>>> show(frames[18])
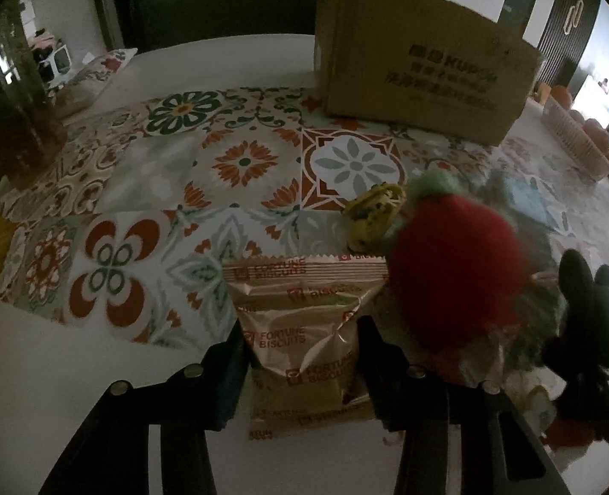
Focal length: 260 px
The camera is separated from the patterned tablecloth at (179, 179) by 19.6 cm.
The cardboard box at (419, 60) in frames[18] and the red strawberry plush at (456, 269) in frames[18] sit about 19.5 cm from each other.
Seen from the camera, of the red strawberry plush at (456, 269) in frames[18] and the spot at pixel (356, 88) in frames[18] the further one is the spot at pixel (356, 88) in frames[18].
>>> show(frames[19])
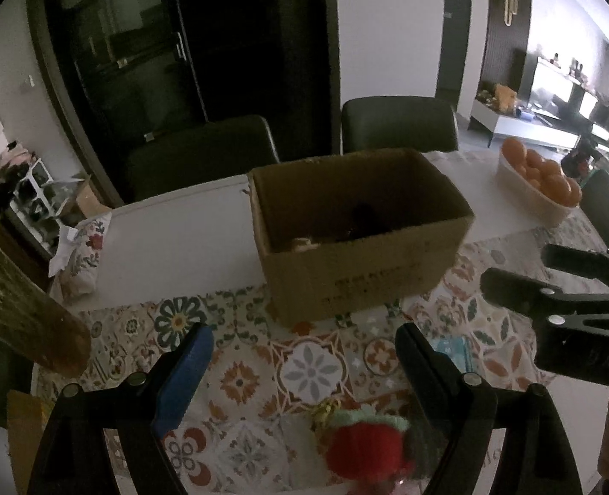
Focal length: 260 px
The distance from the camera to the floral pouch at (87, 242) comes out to 41.5 cm.
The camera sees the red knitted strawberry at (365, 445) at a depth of 18.7 cm.
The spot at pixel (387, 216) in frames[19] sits 41.0 cm from the camera.
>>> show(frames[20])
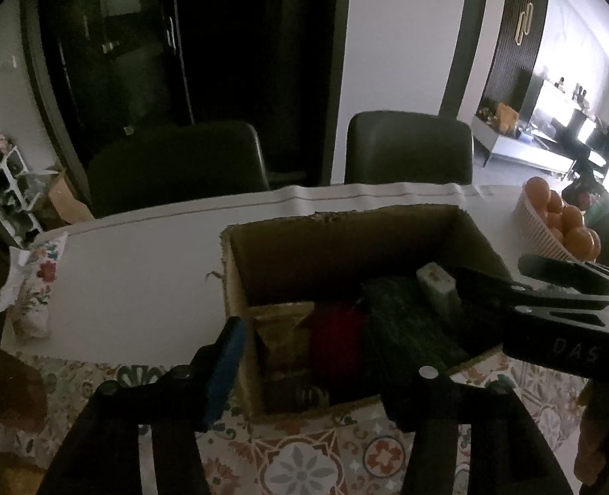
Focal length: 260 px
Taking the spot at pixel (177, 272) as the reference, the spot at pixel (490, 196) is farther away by 15.4 cm.
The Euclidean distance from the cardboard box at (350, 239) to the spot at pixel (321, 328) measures 9.3 cm.
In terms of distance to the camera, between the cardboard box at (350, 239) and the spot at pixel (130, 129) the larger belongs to the spot at pixel (130, 129).
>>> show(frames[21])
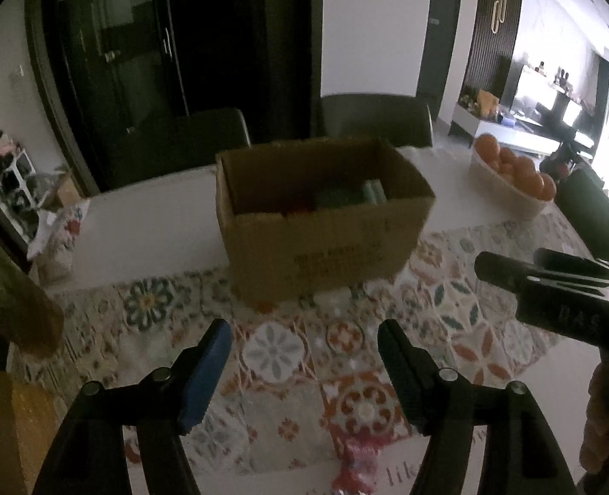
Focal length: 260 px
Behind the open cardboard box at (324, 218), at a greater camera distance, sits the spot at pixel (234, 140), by 31.8 cm.
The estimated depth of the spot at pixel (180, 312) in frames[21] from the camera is 33.7 cm.
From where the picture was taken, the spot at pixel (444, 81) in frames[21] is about 217.0 cm away.
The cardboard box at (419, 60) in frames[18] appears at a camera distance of 17.4 cm.
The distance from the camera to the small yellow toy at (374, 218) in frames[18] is 15.3 cm.
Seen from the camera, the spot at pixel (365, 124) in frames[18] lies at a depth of 24.5 cm.
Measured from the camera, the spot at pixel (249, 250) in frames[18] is 16.8 cm away.
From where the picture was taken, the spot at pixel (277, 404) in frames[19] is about 27.8 cm away.
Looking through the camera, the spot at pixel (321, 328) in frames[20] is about 25.5 cm away.
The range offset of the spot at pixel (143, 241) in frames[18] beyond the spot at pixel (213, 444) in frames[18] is 5.9 cm.
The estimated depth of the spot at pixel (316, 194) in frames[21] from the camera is 37.1 cm.
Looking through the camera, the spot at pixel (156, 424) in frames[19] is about 5.6 cm away.
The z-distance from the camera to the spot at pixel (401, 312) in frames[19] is 34.3 cm.
